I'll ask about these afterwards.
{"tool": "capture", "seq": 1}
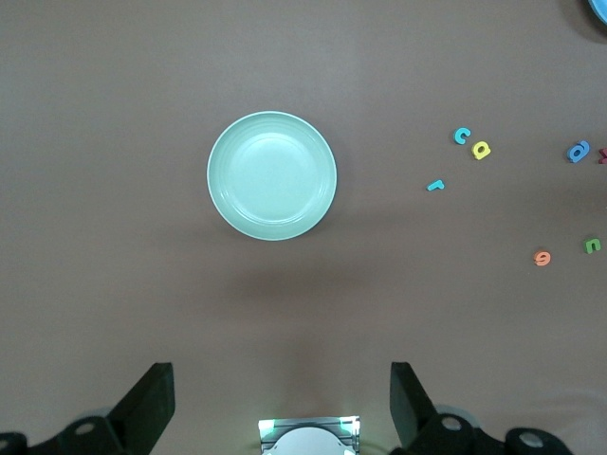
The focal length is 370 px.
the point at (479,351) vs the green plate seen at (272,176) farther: point at (479,351)
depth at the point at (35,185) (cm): 58
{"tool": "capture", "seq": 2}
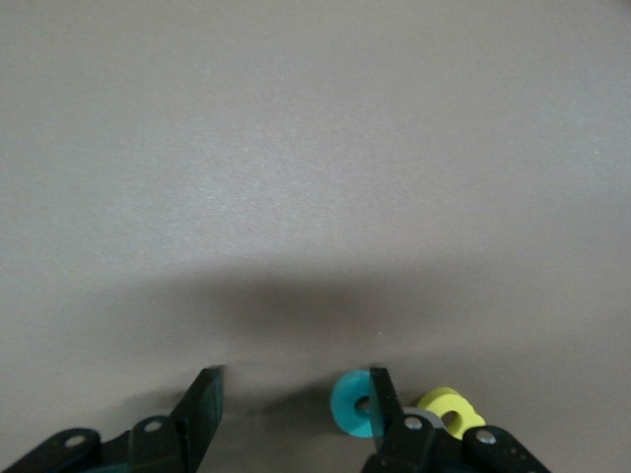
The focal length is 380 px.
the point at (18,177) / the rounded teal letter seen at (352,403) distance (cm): 16
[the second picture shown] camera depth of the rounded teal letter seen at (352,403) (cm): 16
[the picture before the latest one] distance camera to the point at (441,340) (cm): 67
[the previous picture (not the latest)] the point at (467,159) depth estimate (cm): 59
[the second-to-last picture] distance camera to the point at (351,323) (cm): 66
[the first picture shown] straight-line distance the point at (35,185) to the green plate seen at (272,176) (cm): 38
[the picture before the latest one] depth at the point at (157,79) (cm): 55
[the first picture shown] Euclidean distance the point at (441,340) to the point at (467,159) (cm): 33
